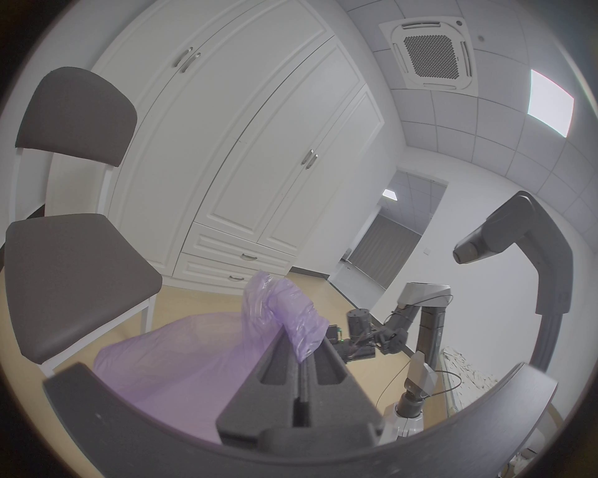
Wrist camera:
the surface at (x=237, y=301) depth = 1062 mm
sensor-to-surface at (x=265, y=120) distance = 654 mm
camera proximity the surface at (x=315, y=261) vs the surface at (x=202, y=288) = the surface at (x=202, y=288)
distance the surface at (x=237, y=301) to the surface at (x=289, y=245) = 550 mm
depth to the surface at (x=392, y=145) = 2145 mm
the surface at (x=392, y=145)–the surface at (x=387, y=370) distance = 3019 mm
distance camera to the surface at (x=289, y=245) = 1171 mm
